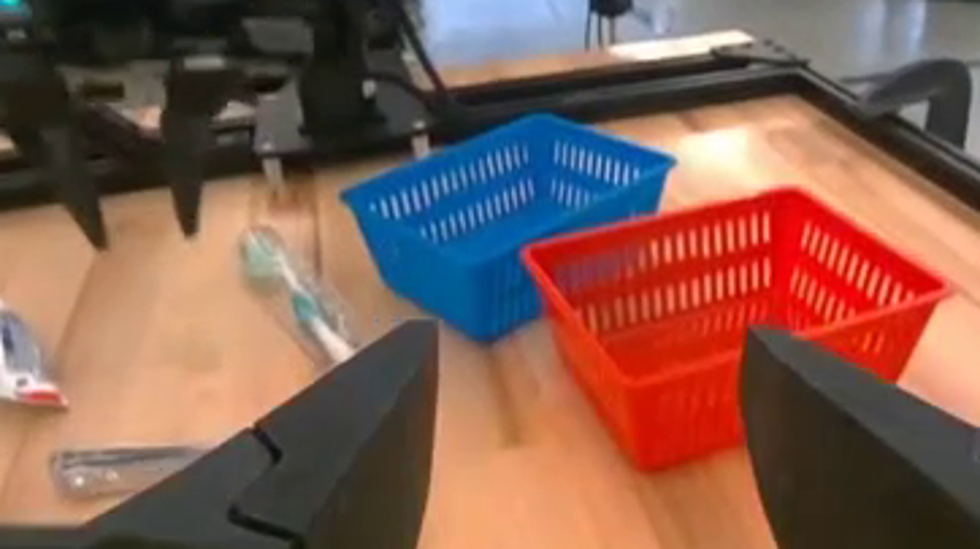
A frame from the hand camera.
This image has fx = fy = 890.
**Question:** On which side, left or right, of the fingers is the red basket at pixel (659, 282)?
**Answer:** Right

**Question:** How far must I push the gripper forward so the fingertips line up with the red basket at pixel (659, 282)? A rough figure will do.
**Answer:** 30 centimetres

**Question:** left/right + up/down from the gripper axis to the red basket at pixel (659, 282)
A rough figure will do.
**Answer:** Right: 5 centimetres, then down: 13 centimetres

